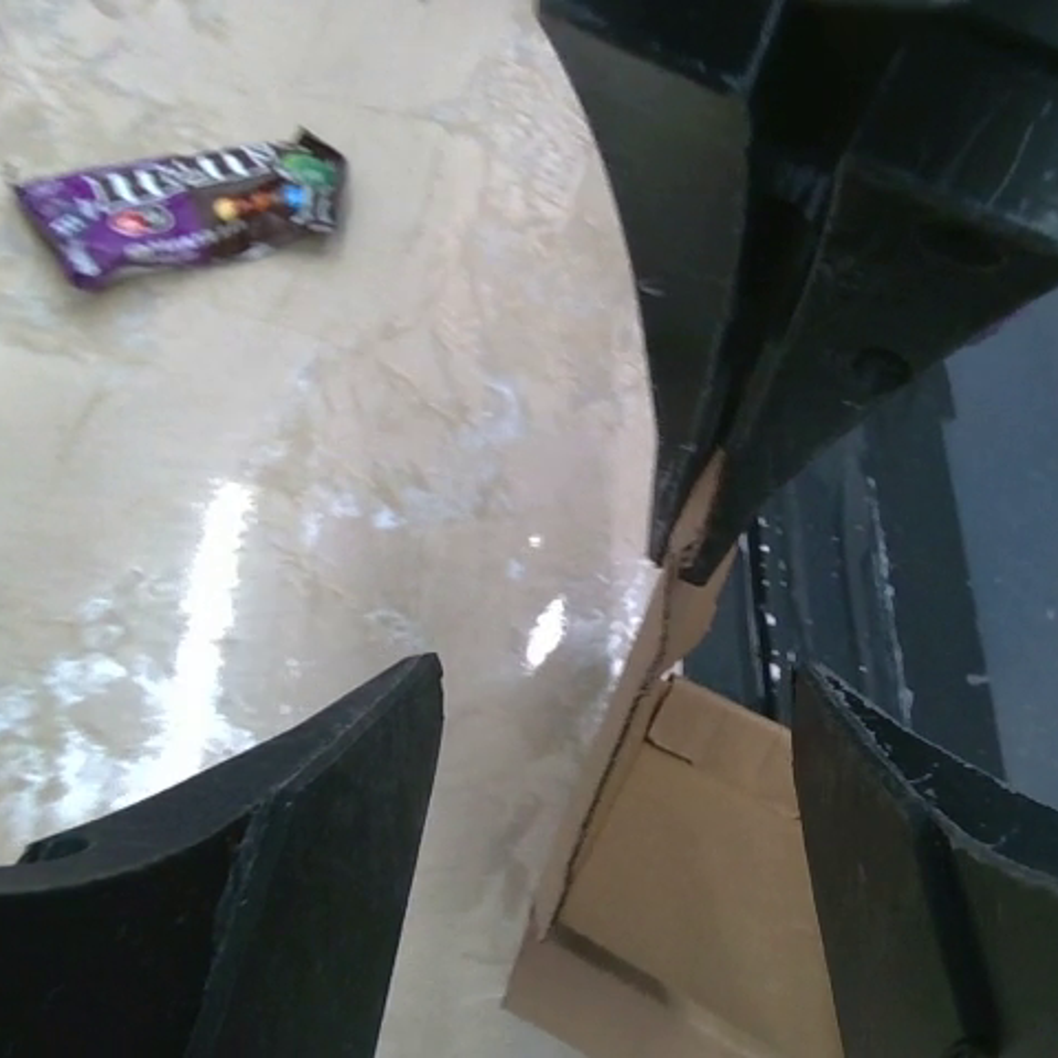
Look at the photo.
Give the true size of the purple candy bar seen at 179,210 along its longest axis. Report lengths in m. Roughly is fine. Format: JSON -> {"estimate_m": 0.12}
